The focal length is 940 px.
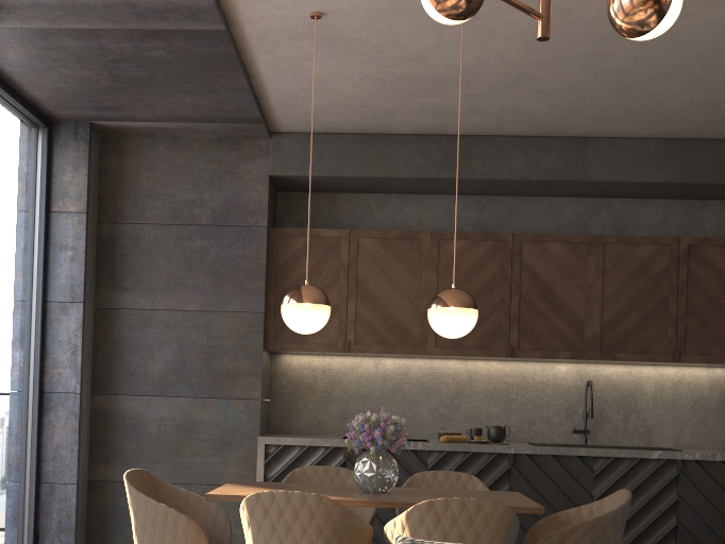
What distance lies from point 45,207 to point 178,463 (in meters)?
1.92

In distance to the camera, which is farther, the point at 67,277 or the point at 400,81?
the point at 67,277

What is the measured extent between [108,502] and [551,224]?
3737mm

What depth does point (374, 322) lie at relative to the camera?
259 inches

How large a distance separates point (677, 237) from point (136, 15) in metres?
3.92

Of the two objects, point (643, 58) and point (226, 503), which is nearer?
point (643, 58)

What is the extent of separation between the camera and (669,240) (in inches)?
261

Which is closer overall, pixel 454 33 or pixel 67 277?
pixel 454 33

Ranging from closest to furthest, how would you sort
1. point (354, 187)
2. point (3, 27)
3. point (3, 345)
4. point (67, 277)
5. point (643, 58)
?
point (3, 27) → point (643, 58) → point (3, 345) → point (67, 277) → point (354, 187)

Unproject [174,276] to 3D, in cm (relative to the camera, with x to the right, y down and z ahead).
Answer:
(-130, 3, 652)

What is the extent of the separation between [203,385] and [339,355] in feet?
3.50

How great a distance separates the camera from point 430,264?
6635 millimetres

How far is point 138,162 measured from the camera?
21.8 feet

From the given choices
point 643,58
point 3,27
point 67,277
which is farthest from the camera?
point 67,277

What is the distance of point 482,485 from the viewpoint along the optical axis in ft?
16.6

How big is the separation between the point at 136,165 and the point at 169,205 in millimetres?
367

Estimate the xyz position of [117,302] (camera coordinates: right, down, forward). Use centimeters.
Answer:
(-170, 21, 650)

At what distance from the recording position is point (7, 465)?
18.4 feet

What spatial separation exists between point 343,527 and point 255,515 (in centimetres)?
35

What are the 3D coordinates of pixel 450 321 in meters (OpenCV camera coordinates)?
(0.41, 0.23, 4.39)

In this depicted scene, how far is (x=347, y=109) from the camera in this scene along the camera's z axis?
20.2ft

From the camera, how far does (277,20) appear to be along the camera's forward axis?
4806 mm

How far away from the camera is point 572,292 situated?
6.59 meters
